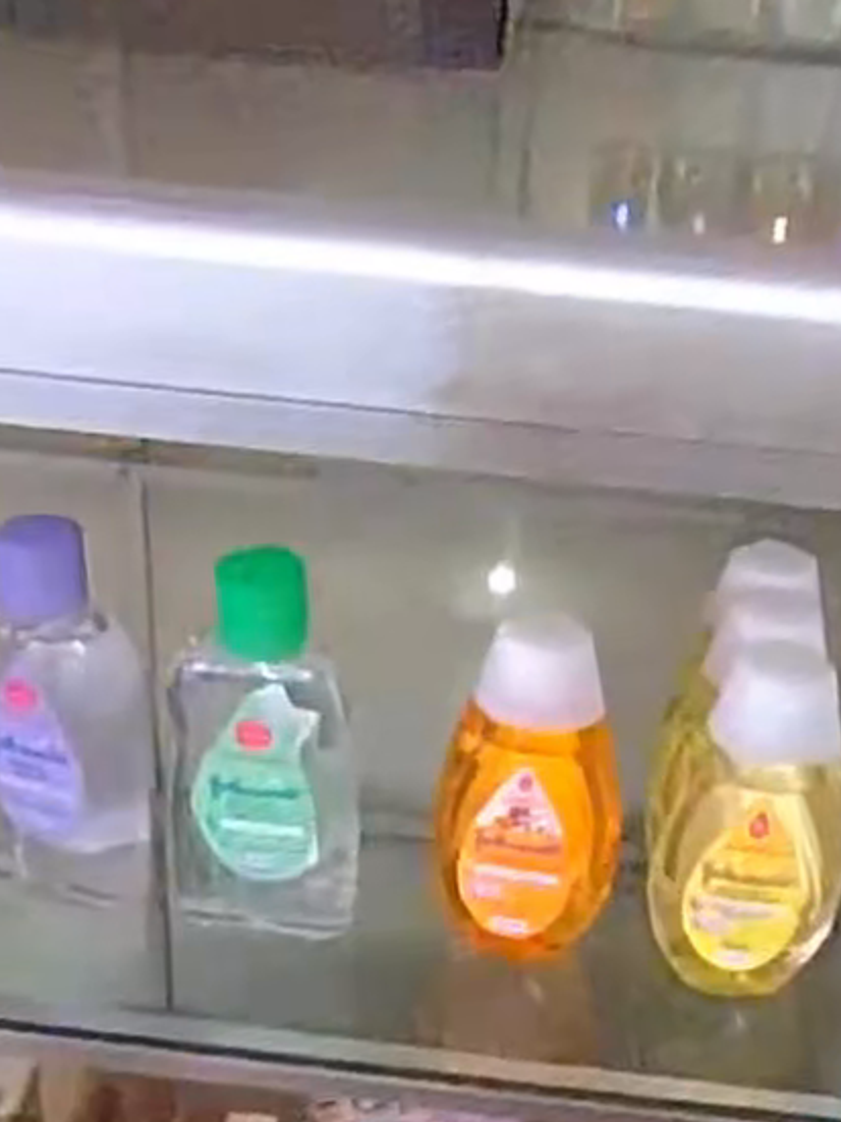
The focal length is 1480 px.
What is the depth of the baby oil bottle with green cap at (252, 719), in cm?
45.2
